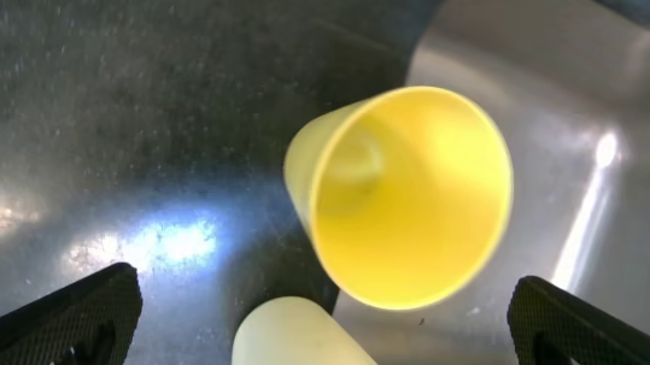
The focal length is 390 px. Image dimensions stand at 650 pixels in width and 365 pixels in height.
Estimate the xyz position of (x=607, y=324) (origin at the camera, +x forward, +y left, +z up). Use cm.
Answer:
(7.4, -5.1, -2.6)

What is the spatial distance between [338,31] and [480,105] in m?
0.100

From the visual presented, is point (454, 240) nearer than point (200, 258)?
Yes

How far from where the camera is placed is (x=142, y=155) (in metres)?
0.179

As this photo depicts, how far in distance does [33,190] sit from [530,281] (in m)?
0.191

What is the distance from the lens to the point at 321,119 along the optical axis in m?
0.190

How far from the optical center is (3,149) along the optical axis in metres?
0.158

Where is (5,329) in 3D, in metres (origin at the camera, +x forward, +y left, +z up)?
(0.063, 0.054, -0.025)

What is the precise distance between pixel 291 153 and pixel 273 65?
0.046 metres

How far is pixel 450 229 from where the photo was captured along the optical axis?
0.160 meters

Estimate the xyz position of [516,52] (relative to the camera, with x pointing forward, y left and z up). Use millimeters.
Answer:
(244, -117, 80)

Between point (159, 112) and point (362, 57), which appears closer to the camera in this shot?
point (159, 112)

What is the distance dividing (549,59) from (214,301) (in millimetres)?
250

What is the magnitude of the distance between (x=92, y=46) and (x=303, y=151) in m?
0.104

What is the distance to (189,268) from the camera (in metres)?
0.193

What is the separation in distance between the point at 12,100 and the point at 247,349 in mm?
149

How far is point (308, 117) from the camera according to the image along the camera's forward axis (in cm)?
20.3

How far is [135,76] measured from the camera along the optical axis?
17.2cm

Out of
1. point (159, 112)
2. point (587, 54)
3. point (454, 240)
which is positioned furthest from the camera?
point (587, 54)

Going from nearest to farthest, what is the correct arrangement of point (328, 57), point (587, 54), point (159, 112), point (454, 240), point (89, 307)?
point (89, 307) → point (454, 240) → point (159, 112) → point (328, 57) → point (587, 54)

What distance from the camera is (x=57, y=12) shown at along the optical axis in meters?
0.158

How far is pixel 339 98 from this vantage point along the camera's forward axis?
208 millimetres

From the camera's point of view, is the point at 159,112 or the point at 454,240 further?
the point at 159,112
